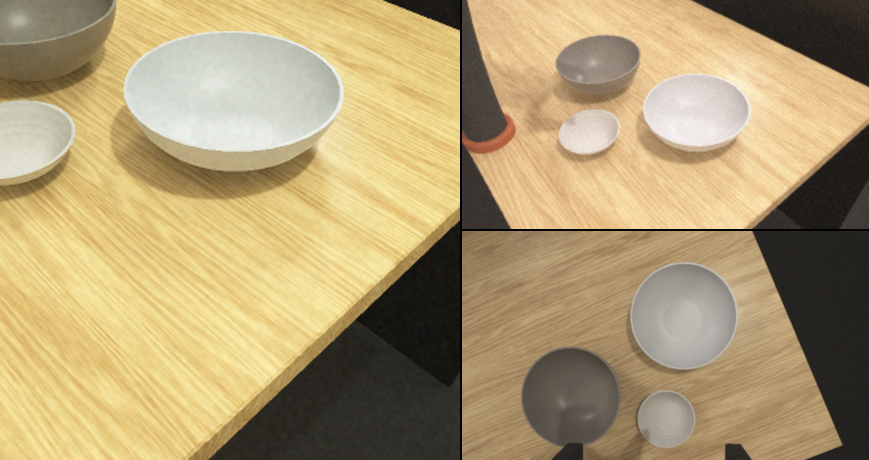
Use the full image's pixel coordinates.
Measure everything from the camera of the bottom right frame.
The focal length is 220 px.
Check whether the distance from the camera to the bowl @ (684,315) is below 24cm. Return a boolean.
false

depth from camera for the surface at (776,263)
The camera sees the surface at (776,263) at a depth of 125.8cm.

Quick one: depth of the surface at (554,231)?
The distance between the camera and the surface at (554,231) comes out to 43.9cm.

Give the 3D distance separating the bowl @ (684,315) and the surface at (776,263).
Measured point to point, the bowl @ (684,315) and the surface at (776,263) are 110.7cm apart.

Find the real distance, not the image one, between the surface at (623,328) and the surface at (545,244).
Straight-line distance, the surface at (623,328) to the surface at (545,244): 22.9cm.

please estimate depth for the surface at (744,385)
The surface at (744,385) has a depth from the camera of 42.6cm.

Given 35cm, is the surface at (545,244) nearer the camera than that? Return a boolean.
false

